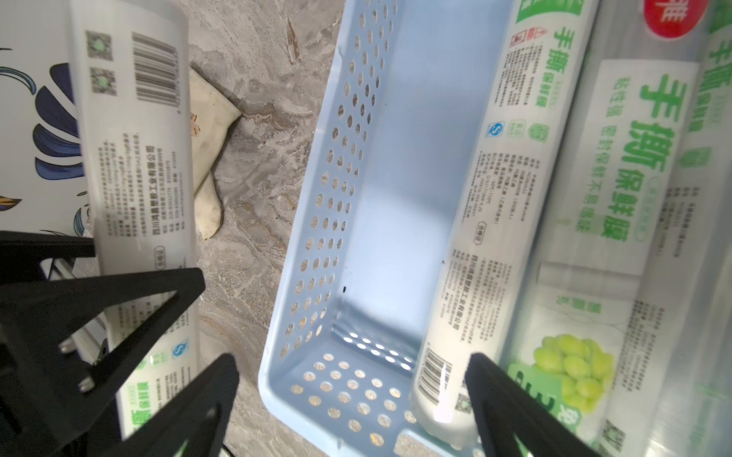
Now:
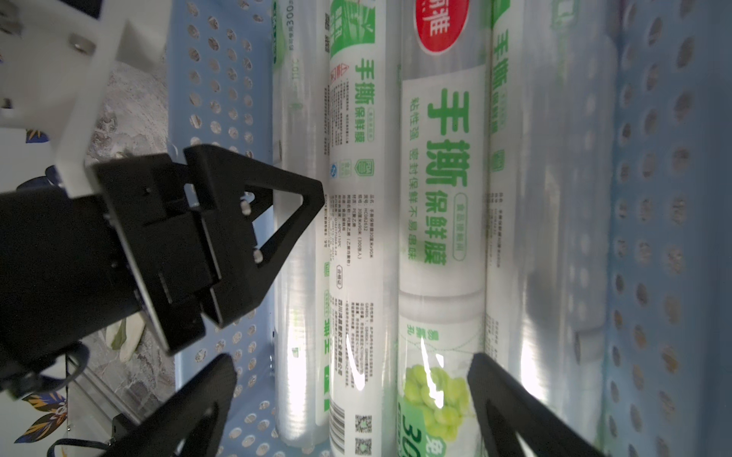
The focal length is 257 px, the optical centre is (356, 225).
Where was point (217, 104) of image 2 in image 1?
[366, 34]
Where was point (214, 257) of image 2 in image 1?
moved
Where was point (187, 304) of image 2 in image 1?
moved
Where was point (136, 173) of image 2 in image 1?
moved
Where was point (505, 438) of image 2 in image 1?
on the gripper
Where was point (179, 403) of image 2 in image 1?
on the gripper
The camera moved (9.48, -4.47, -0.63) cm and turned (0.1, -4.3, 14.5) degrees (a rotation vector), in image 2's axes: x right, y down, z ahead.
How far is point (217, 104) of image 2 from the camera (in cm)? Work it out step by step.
Match in image 1: (366, 34)
Lens distortion: small, but non-square pixels can throw off triangulation
Depth ≈ 19.6 cm
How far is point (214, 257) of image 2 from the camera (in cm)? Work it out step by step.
Match in image 1: it moved, so can't triangulate
Depth ≈ 10.7 cm
